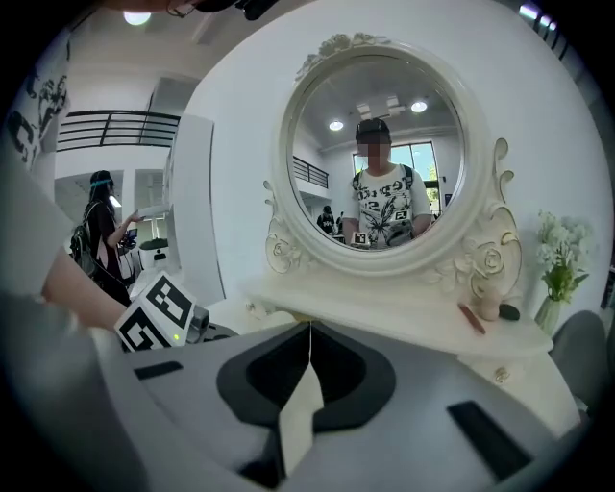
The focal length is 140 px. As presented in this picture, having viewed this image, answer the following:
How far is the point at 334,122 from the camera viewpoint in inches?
13.33

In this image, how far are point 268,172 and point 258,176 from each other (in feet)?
0.372

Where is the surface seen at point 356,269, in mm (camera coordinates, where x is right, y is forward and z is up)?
(107, 313, -48)

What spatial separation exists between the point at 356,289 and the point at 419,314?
0.146m

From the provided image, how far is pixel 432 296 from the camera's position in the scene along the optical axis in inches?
9.27

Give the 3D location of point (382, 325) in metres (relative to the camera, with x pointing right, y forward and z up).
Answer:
(0.123, 0.210, -0.128)

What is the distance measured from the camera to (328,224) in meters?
0.392

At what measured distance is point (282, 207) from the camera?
0.408 metres

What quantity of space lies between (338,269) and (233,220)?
0.610 metres

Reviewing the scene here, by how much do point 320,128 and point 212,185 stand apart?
0.849 m

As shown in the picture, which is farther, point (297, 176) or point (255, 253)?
point (255, 253)

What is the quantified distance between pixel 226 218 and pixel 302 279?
2.043 ft

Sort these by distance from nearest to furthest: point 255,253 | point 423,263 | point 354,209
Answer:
point 423,263
point 354,209
point 255,253

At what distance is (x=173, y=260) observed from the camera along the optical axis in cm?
83.5

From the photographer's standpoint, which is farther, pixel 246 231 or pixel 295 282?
pixel 246 231

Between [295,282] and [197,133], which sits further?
[197,133]

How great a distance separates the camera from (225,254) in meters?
0.847

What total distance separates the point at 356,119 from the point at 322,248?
0.366 metres

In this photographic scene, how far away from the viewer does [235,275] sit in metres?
0.792

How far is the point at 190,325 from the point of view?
5.47 inches

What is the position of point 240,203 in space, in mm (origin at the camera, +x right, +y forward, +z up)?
(-319, 627, 210)

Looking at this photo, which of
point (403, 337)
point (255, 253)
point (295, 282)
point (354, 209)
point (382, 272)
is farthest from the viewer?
point (255, 253)

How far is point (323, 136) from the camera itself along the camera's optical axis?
36.6cm
